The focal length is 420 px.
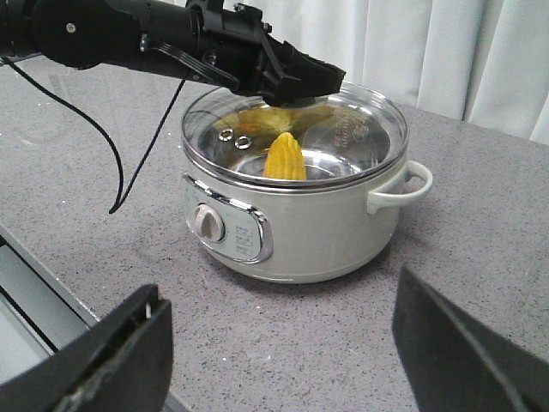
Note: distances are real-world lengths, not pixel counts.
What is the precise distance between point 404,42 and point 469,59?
0.364 feet

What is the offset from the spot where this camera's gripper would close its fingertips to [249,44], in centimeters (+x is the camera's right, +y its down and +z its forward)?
(-2.1, -15.1, 21.6)

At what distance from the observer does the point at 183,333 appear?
406 millimetres

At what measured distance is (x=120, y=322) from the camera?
0.090 metres

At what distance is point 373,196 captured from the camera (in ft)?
1.229

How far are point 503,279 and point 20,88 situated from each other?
0.947 metres

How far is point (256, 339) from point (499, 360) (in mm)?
347

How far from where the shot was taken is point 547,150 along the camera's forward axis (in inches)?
25.67

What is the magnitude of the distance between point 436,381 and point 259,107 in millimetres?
466

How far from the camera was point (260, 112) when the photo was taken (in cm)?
53.3

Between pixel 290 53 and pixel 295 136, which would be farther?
pixel 295 136

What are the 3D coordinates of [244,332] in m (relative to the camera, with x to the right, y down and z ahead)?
(-0.027, 0.130, 0.405)

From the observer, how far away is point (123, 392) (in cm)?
8.6

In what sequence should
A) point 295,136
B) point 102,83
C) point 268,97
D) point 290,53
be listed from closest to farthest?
1. point 290,53
2. point 268,97
3. point 295,136
4. point 102,83

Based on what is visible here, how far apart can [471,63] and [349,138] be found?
0.325 meters

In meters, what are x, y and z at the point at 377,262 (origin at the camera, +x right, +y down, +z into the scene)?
(0.119, 0.074, 0.474)

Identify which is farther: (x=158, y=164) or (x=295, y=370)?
(x=158, y=164)

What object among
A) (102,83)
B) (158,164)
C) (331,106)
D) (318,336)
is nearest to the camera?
(318,336)

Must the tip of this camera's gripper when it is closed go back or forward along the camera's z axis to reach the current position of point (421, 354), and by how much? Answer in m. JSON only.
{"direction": "back", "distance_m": 0.019}

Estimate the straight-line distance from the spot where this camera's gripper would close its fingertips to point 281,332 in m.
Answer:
0.304

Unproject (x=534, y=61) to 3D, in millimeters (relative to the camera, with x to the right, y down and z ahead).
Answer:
(387, -198, 626)

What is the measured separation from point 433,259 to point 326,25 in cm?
53.7

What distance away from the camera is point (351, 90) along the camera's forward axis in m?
0.495

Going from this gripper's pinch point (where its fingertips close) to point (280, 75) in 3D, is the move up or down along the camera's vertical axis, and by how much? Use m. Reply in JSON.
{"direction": "up", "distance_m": 0.128}

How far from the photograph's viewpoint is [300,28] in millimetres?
867

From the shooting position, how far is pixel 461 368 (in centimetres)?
7.8

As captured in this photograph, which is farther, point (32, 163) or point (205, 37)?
point (32, 163)
